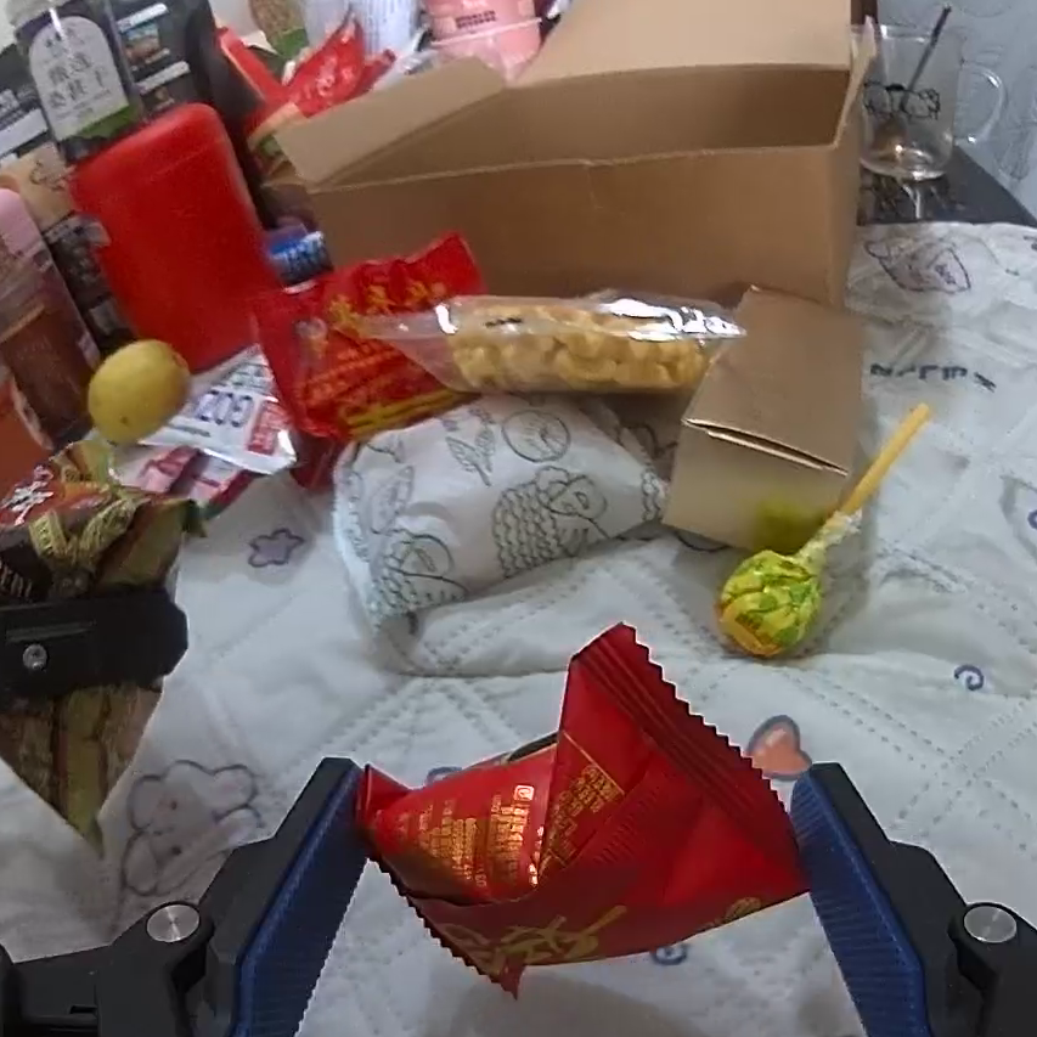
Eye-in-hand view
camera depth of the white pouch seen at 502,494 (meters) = 0.206
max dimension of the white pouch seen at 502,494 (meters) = 0.096
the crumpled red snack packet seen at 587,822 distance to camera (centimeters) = 9.2
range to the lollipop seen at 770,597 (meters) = 0.178
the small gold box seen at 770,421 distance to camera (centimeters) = 18.7
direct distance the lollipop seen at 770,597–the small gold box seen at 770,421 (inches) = 1.8
